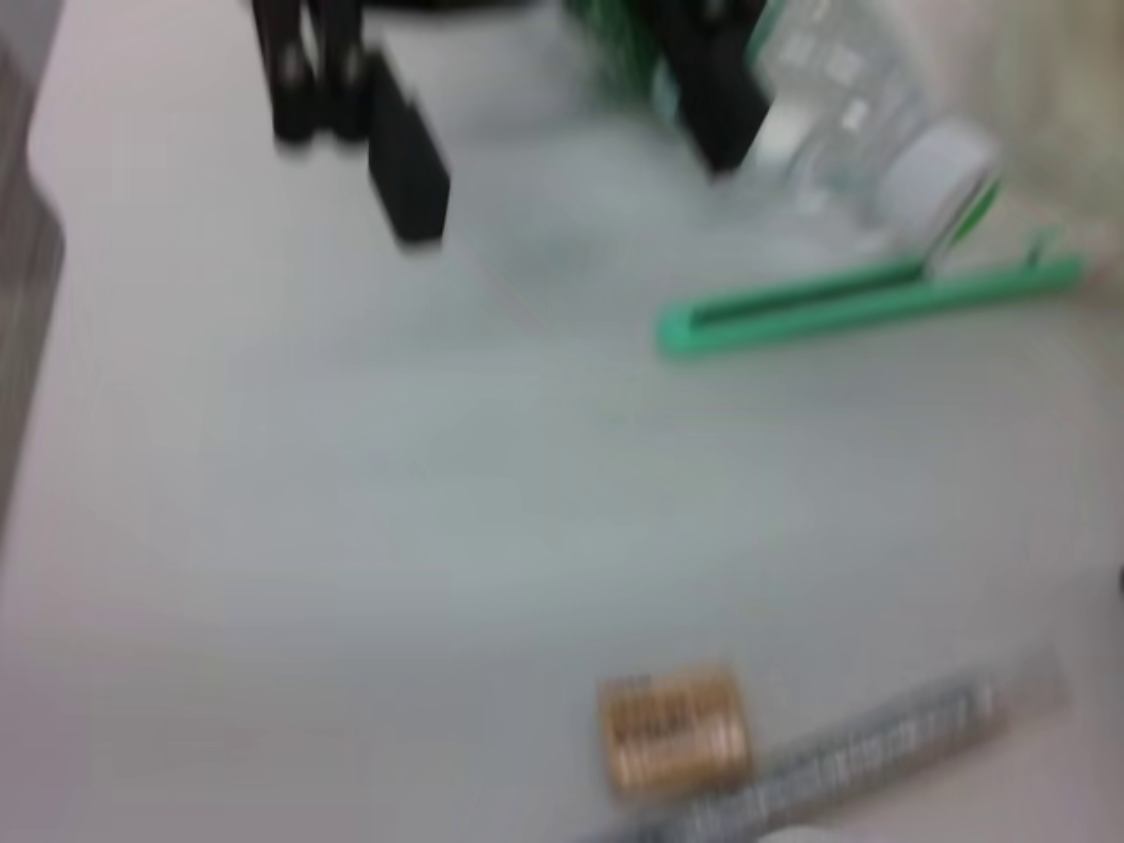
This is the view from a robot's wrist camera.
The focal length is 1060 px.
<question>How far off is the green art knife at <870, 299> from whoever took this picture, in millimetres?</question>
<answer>298 millimetres</answer>
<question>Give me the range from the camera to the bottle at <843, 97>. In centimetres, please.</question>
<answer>29.9 centimetres</answer>
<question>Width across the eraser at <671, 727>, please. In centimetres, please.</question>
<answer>3.2 centimetres</answer>
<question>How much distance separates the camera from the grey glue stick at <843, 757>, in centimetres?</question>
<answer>23.7 centimetres</answer>
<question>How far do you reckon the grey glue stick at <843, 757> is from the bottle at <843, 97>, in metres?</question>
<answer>0.177 metres</answer>
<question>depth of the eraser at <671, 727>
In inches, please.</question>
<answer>9.3 inches</answer>
